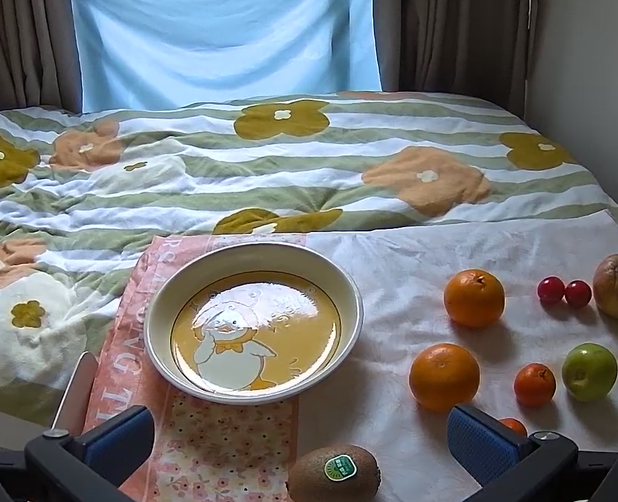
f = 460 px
[request] What depth does the camera see the pink patterned strip at (224, 468) at?
A: 17.2 centimeters
B: 31.6 centimeters
C: 5.1 centimeters
D: 9.4 centimeters
[reply] B
[request] Ranking the spot at (24, 396) and the kiwi at (335, 477) by distance from the camera, which comes out farther?
A: the spot at (24, 396)
B: the kiwi at (335, 477)
[reply] A
[request] Which lies at a shorter distance from the camera: the spot at (516, 161) or the spot at (338, 245)?
A: the spot at (338, 245)
B: the spot at (516, 161)
[reply] A
[request] The spot at (547, 18) or the flowered quilt at (187, 168), farther from camera?
A: the spot at (547, 18)
B: the flowered quilt at (187, 168)
[reply] A
[request] Estimate the camera's range to the spot at (46, 152).
A: 966.8 centimeters
B: 119.3 centimeters
C: 239.7 centimeters
D: 481.4 centimeters
[reply] B
[request] Which one is more in the foreground, the spot at (616, 139) or the spot at (562, 237)?
A: the spot at (616, 139)
B: the spot at (562, 237)
[reply] B
